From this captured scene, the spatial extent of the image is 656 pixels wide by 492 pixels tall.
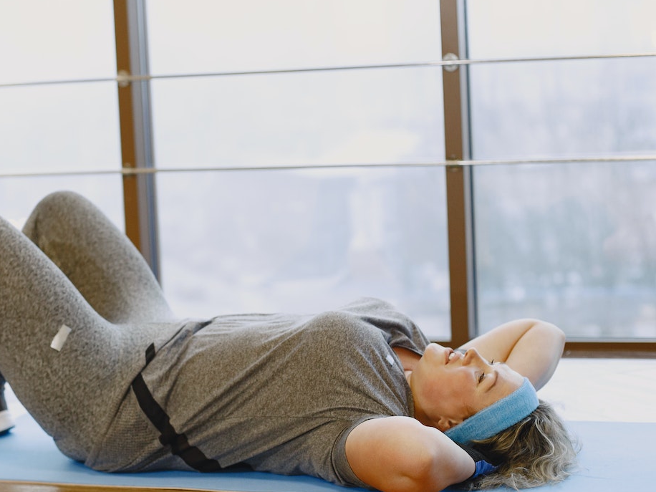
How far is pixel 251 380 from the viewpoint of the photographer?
5.76ft

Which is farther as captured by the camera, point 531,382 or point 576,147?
point 576,147

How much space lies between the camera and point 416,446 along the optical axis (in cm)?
154

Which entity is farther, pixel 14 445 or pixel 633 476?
pixel 14 445

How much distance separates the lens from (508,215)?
3019 millimetres

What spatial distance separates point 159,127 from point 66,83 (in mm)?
328

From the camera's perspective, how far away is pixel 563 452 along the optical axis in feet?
5.81

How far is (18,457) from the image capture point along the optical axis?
6.56ft

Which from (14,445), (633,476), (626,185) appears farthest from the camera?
(626,185)

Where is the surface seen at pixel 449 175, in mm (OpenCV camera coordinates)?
(331, -194, 2956)

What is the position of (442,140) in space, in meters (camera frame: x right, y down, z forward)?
(0.32, -0.30, 3.04)

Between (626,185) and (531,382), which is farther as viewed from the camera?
(626,185)

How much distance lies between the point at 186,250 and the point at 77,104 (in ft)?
1.86

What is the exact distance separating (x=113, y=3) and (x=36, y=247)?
4.82 ft

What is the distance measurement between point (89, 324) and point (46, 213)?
0.44 metres

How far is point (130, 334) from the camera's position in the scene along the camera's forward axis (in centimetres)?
192

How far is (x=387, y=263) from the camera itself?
313 cm

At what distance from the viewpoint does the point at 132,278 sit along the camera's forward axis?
7.13 ft

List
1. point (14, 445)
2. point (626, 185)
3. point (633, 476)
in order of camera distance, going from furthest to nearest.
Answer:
point (626, 185)
point (14, 445)
point (633, 476)

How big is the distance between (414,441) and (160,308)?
0.80 metres

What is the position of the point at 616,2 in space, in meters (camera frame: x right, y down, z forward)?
(0.76, -0.65, 2.91)

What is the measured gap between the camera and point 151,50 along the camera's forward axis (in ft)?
10.5

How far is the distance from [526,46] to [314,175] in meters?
0.69
